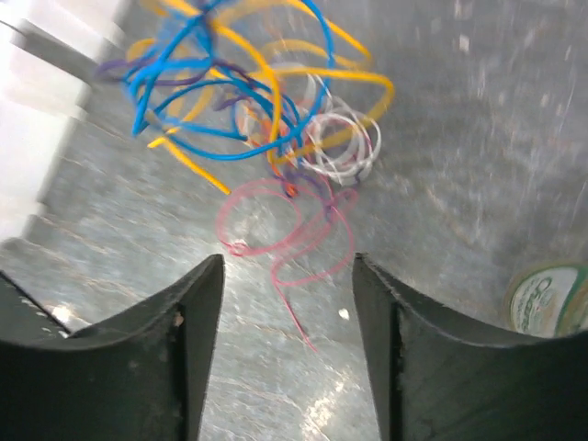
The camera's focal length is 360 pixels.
Could you figure out which of the spot at pixel (366, 385) and the spot at pixel (108, 53) is farther away? Use a full sentence.

From the camera's viewpoint, the farther of the spot at pixel (366, 385) and the spot at pixel (108, 53) is the spot at pixel (108, 53).

The spot at pixel (82, 117) or the spot at pixel (344, 124), farther from camera? Use a full sentence.

When the spot at pixel (82, 117) and the spot at pixel (344, 124) are compared by camera distance, the farther is the spot at pixel (82, 117).

Distance, the spot at pixel (73, 257) to the spot at pixel (366, 385), in metres? Use a full sentence.

A string stretched from the spot at pixel (73, 257) to the spot at pixel (366, 385) would measure 0.258 meters.

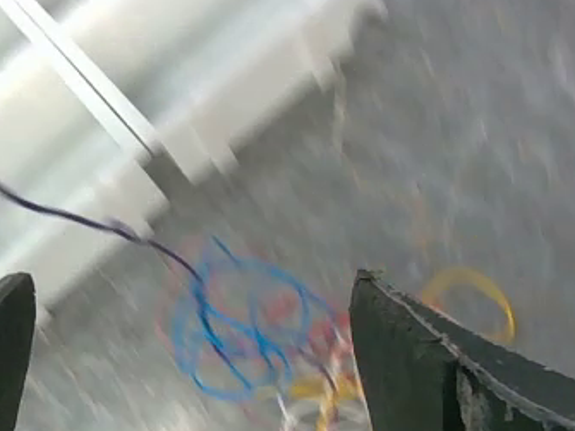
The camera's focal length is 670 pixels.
Could you figure out which of the spot at pixel (277, 79) and the spot at pixel (436, 340) is farther away? Use a full sentence.

From the camera's viewpoint, the farther of the spot at pixel (277, 79) and the spot at pixel (436, 340) is the spot at pixel (277, 79).

The spot at pixel (351, 74) or the spot at pixel (373, 323), farther from camera? Use a full sentence.

When the spot at pixel (351, 74) and the spot at pixel (373, 323) are compared by camera distance, the farther is the spot at pixel (351, 74).

Distance, the spot at pixel (373, 323) to the spot at pixel (436, 340), in metres? Use a full sentence.

A string stretched from the spot at pixel (373, 323) to the spot at pixel (436, 340) would measure 0.029 meters.

